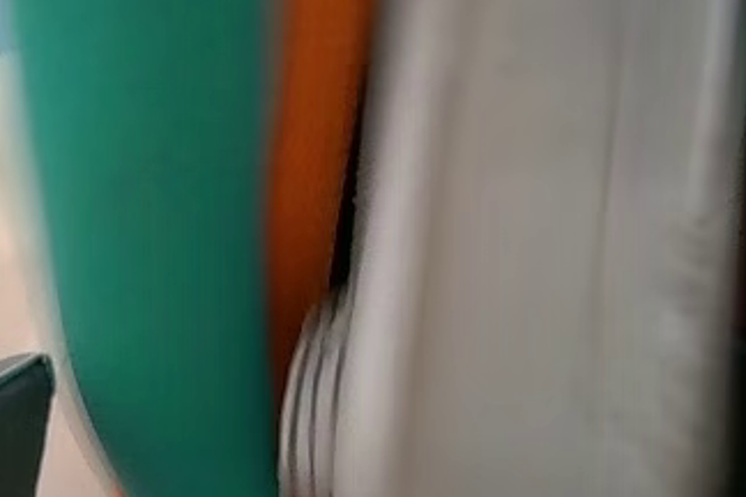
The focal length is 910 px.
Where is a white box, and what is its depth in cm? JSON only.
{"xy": [537, 210], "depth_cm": 7.1}
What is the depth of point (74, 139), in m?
0.075
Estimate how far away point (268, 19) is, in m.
0.071
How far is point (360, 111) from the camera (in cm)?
7.6
